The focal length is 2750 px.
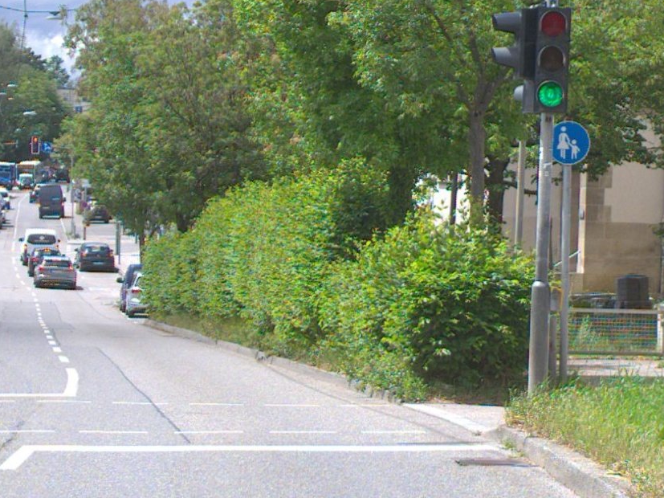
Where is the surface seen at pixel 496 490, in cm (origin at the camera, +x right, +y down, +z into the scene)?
(99, 145, 1660)

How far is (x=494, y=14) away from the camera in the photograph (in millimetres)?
29216

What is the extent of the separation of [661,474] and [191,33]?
51038 mm

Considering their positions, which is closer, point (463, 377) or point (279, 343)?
point (463, 377)

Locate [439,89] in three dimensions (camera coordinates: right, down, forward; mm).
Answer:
(1067, -1565, 27251)

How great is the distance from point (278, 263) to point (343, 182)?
553cm

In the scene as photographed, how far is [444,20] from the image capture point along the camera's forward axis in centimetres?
2726

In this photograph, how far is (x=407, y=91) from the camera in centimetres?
2738

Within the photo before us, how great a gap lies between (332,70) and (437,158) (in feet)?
6.22

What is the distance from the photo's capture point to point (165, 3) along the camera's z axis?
7555 cm

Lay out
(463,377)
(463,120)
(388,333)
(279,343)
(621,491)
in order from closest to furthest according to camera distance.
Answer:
(621,491) < (463,377) < (388,333) < (463,120) < (279,343)

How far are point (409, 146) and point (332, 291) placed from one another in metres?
3.45

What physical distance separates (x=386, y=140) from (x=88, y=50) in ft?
143

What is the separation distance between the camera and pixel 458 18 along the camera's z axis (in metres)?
27.2

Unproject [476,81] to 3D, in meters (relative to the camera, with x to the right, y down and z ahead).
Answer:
(1.48, -1.70, 28.14)

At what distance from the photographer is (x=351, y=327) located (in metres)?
32.5

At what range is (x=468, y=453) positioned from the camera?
19033mm

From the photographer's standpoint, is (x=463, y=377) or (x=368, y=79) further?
(x=368, y=79)

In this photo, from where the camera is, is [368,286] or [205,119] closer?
[368,286]

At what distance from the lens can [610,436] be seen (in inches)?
655

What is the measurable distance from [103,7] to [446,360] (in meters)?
49.6

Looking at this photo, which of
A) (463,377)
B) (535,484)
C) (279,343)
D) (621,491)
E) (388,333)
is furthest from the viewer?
(279,343)

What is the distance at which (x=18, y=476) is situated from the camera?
16.9 metres
